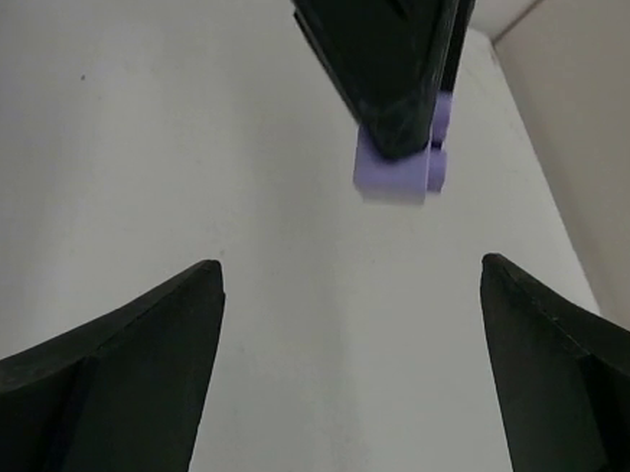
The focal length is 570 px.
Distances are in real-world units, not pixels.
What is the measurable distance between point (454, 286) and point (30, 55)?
0.431 m

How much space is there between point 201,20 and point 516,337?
0.551 meters

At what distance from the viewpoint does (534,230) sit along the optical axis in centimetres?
69.1

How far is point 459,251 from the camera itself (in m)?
0.602

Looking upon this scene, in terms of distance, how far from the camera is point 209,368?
0.139 m

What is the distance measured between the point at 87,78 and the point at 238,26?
0.618 feet

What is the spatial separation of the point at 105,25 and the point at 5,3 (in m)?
0.078

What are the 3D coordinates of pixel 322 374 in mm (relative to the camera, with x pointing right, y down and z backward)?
(7, 108, -455)

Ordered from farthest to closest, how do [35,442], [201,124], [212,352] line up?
1. [201,124]
2. [212,352]
3. [35,442]

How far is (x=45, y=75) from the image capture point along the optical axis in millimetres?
466

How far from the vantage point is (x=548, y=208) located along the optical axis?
733mm

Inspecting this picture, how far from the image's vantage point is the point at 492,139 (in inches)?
29.38

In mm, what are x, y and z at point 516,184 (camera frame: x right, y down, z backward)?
(265, -68, -724)

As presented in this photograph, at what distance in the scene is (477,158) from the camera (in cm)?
70.9

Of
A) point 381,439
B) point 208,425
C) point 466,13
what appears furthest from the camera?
point 381,439

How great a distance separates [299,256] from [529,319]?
40.2 cm

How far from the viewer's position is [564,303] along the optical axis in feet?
0.343

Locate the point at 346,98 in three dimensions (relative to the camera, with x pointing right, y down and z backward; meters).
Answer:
(0.009, -0.037, -0.153)

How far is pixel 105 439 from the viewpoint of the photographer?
0.293 feet

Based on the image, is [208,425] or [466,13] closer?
[466,13]

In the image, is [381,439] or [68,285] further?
[381,439]

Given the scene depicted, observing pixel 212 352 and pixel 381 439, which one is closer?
pixel 212 352

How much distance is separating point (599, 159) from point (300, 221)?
0.461 metres
